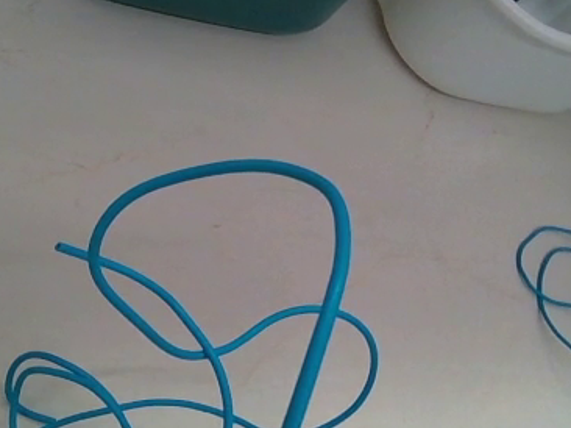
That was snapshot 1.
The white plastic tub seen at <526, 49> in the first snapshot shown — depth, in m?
0.279
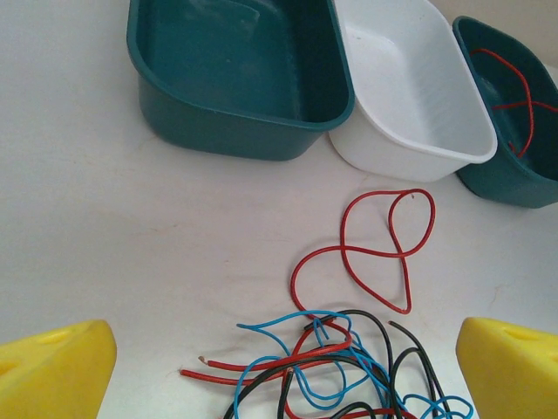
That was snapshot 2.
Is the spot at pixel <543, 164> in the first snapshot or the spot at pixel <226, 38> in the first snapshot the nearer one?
spot at pixel <226, 38> in the first snapshot
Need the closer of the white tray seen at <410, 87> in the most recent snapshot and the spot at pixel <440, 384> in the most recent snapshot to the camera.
spot at pixel <440, 384> in the most recent snapshot
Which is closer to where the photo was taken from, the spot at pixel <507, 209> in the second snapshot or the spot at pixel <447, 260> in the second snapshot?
spot at pixel <447, 260> in the second snapshot
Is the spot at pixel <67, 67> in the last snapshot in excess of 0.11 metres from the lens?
Yes
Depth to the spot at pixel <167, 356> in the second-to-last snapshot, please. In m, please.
0.190
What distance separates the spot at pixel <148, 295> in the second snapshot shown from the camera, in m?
0.208
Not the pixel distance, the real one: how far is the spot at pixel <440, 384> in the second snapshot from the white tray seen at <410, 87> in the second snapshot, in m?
0.327
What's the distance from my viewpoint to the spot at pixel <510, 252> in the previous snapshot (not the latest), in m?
0.297
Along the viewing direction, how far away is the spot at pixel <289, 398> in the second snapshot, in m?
0.213
